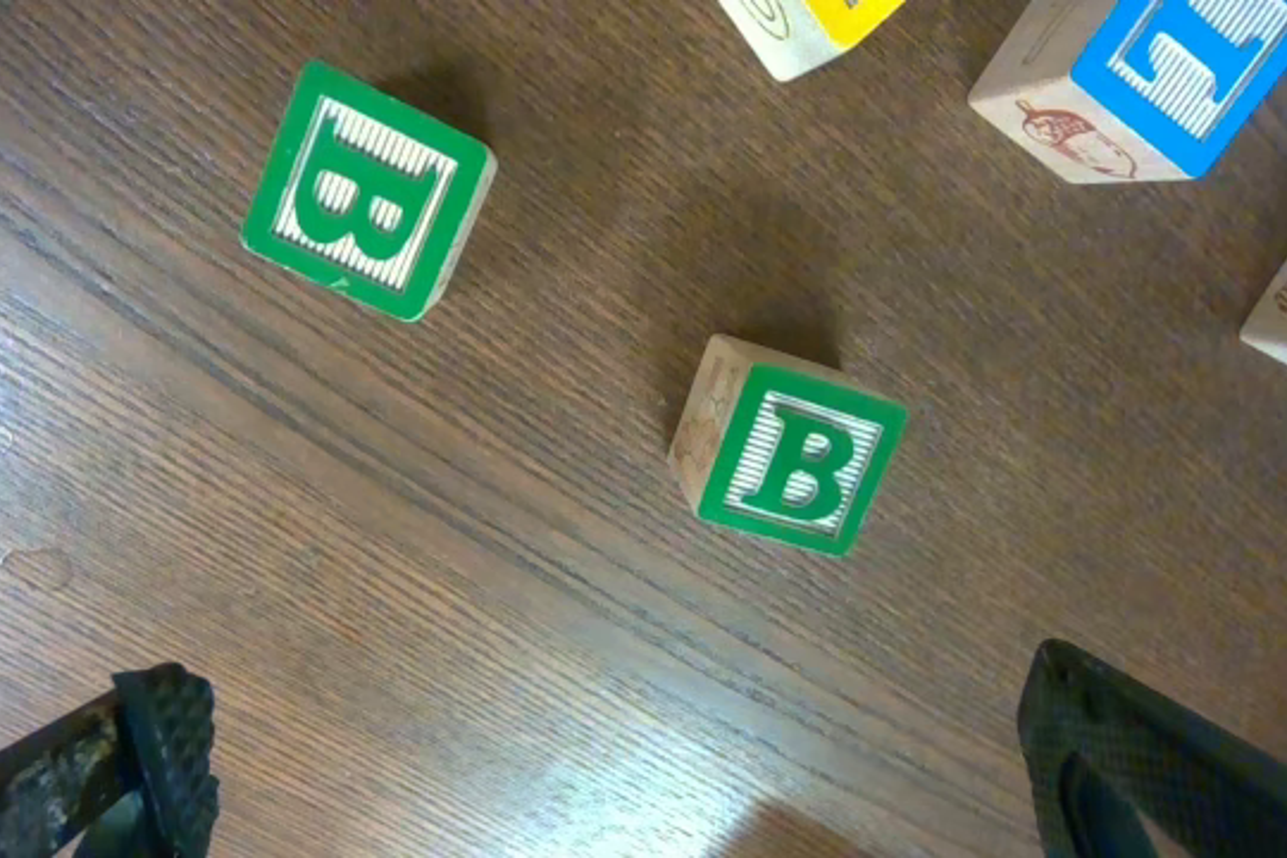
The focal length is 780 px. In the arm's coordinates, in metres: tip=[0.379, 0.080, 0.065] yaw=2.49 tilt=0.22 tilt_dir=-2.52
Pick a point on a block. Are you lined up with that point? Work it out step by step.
Block: at (377, 177)
Going straight down, the gripper lands at: (566, 503)
Gap right in the picture ≈ -0.031 m
Gap up in the picture ≈ 0.065 m
Picture right, in the arm's axes = (cos(yaw), sin(yaw)) = (cos(2.49), sin(2.49)) = (-0.795, 0.606)
Picture up, in the arm's axes = (-sin(yaw), cos(yaw)) = (-0.606, -0.795)
Move = gap right * picture right + gap up * picture up = -0.031 * (-0.795, 0.606) + 0.065 * (-0.606, -0.795) = (-0.015, -0.070) m
Goal = tip + move = (0.379, 0.080) + (-0.015, -0.070) = (0.364, 0.010) m
Distance to move = sqrt((-0.015)^2 + (-0.070)^2) = 0.072 m
Lined up (within 0.02 m)? 0.072 >= 0.02, so no
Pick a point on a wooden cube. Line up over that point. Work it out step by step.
Wooden cube: at (799, 34)
Going straight down, the gripper lands at: (566, 503)
Gap right in the picture ≈ 0.038 m
Gap up in the picture ≈ 0.089 m
Picture right, in the arm's axes = (cos(yaw), sin(yaw)) = (cos(2.49), sin(2.49)) = (-0.795, 0.606)
Picture up, in the arm's axes = (-sin(yaw), cos(yaw)) = (-0.606, -0.795)
Move = gap right * picture right + gap up * picture up = 0.038 * (-0.795, 0.606) + 0.089 * (-0.606, -0.795) = (-0.084, -0.048) m
Goal = tip + move = (0.379, 0.080) + (-0.084, -0.048) = (0.295, 0.032) m
Distance to move = sqrt((-0.084)^2 + (-0.048)^2) = 0.097 m
Lined up before the move (within 0.02 m)? 0.097 >= 0.02, so no
